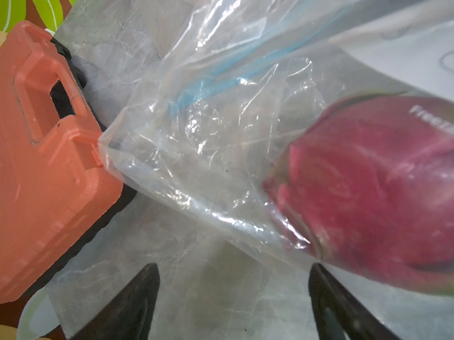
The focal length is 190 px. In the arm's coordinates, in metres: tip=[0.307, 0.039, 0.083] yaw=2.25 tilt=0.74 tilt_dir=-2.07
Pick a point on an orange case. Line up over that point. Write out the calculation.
Orange case: at (39, 188)
Going straight down, the gripper lands at: (261, 247)
Offset right in the picture: about -0.198 m
Offset up in the picture: about 0.051 m
Picture right, in the arm's axes = (cos(yaw), sin(yaw)) = (cos(2.25), sin(2.25)) = (-0.628, 0.778)
Picture up, in the arm's axes = (-sin(yaw), cos(yaw)) = (-0.778, -0.628)
Move = offset right * picture right + offset up * picture up = -0.198 * (-0.628, 0.778) + 0.051 * (-0.778, -0.628) = (0.085, -0.186) m
New position = tip + move = (0.307, 0.039) + (0.085, -0.186) = (0.392, -0.147) m
Distance to move = sqrt(0.085^2 + (-0.186)^2) = 0.205 m
Lined up to begin with (within 0.02 m)? 0.205 >= 0.02, so no
